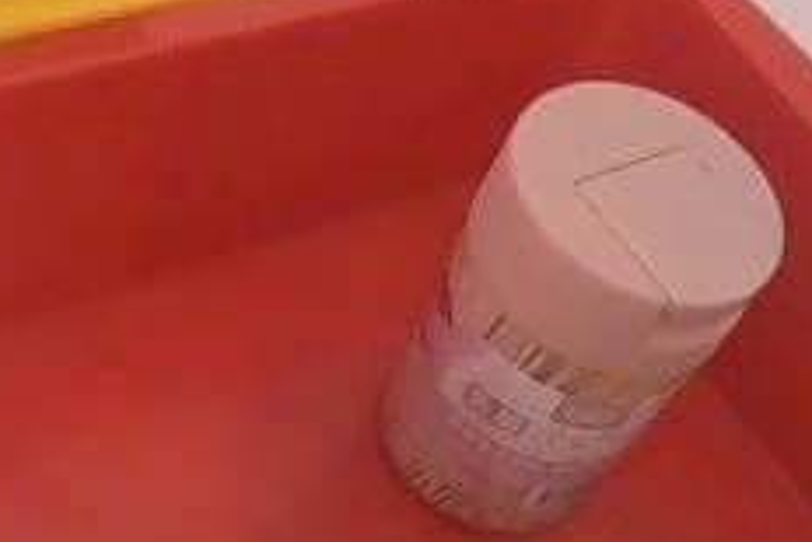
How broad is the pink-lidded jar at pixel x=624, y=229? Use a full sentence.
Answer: From the image, the width of the pink-lidded jar at pixel x=624, y=229 is estimated at 4.5 cm.
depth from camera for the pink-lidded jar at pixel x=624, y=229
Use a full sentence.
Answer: In camera coordinates, the pink-lidded jar at pixel x=624, y=229 has a depth of 22.0 cm.
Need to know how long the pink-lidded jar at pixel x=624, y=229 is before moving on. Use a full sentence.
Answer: The longest visible dimension of the pink-lidded jar at pixel x=624, y=229 is 8.8 cm.
